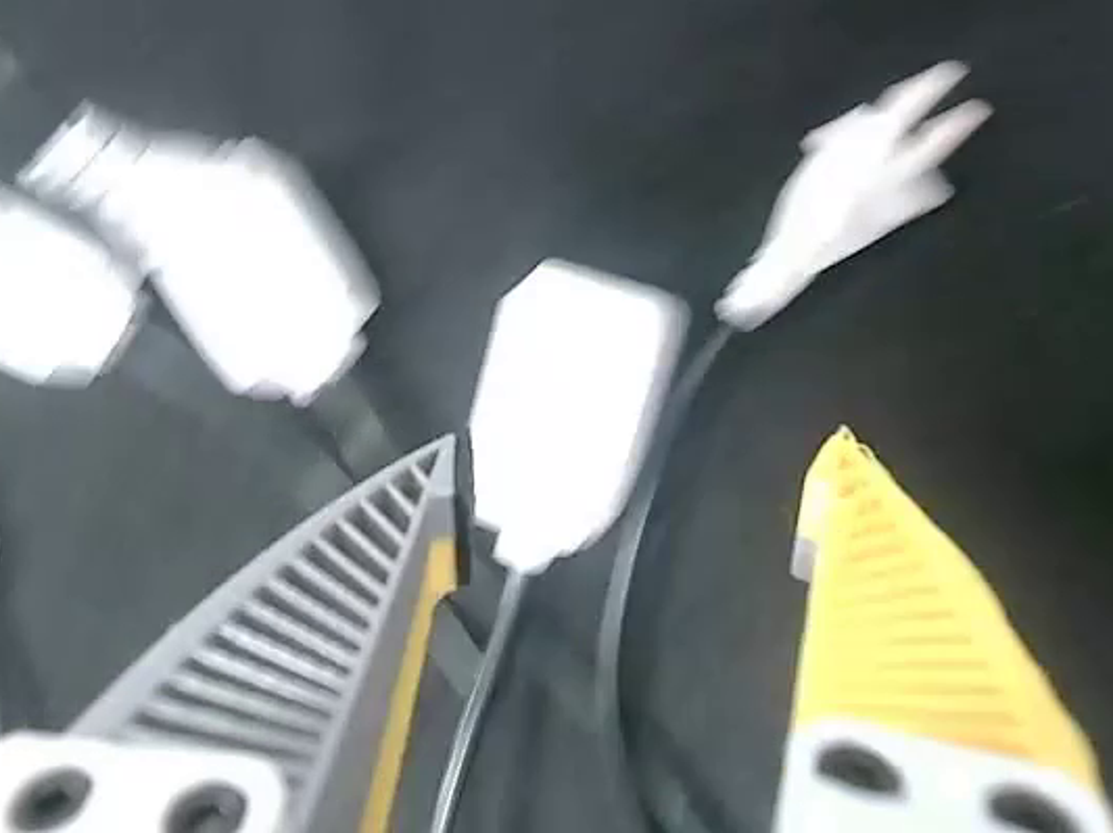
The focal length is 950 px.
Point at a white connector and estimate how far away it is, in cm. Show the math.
Pixel: (867, 176)
Endpoints: (806, 136), (875, 241)
Size in the image = sqrt((875 - 806)^2 + (241 - 136)^2) = 126 px
Real size ≈ 2.5 cm
Distance from the camera = focal length * real size / size in the image = 950 * 2.5 / 126 = 18.8 cm
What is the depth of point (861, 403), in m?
0.18
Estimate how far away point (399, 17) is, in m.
0.23
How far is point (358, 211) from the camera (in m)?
0.23
